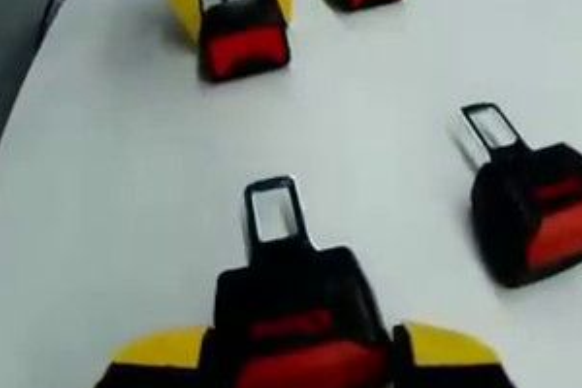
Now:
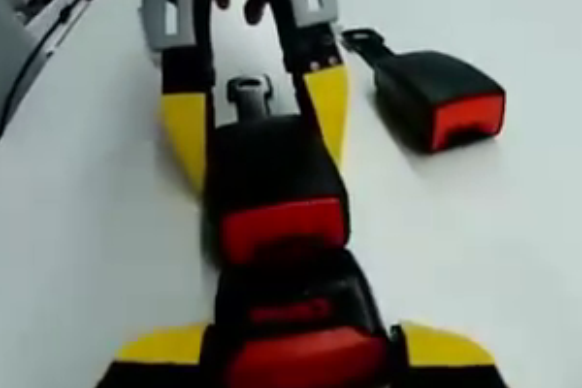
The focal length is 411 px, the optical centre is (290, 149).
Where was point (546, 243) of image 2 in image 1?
[433, 52]
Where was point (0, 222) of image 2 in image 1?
[50, 94]
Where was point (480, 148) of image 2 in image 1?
[390, 8]
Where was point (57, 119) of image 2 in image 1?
[83, 32]
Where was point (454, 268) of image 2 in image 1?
[363, 65]
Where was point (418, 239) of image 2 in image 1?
[339, 53]
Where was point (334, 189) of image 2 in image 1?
[277, 15]
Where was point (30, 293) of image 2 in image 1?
[79, 121]
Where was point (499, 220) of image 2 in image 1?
[399, 42]
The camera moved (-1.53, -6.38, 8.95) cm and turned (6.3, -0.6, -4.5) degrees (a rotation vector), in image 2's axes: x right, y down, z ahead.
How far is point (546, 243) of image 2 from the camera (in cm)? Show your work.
In image 1: (433, 52)
Lens distortion: too large to triangulate
Depth ≈ 14.2 cm
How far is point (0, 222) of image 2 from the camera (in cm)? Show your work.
In image 1: (50, 94)
Lens distortion: too large to triangulate
Depth ≈ 17.7 cm
